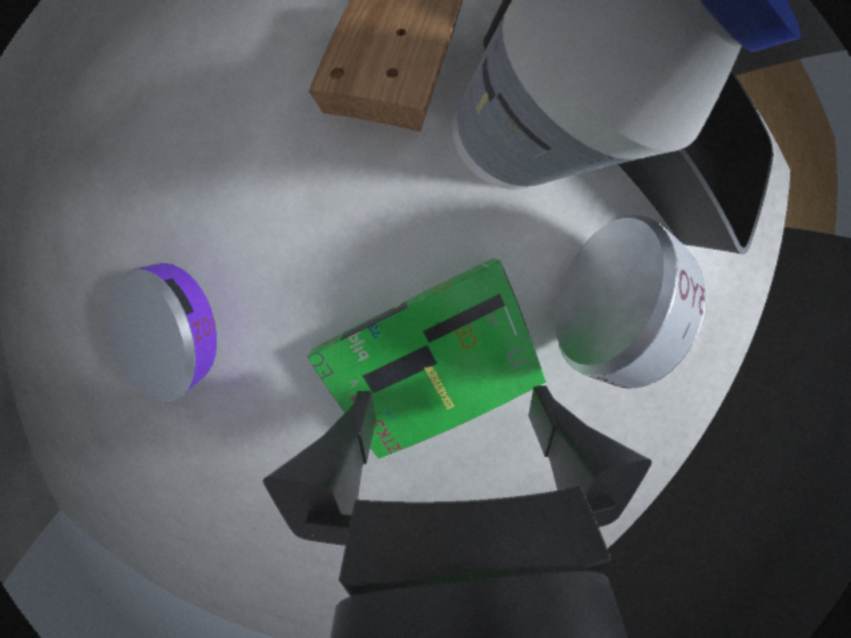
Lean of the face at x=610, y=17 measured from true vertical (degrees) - 33°
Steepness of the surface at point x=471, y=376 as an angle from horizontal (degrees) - 0°
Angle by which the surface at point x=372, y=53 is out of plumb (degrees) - 90°
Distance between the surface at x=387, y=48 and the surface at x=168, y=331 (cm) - 18 cm
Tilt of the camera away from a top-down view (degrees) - 16°
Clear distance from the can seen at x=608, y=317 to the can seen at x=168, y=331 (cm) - 20 cm
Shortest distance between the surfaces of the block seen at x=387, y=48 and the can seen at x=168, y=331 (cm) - 12 cm
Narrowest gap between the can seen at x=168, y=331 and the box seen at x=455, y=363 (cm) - 6 cm
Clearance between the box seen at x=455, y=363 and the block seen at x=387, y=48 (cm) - 8 cm
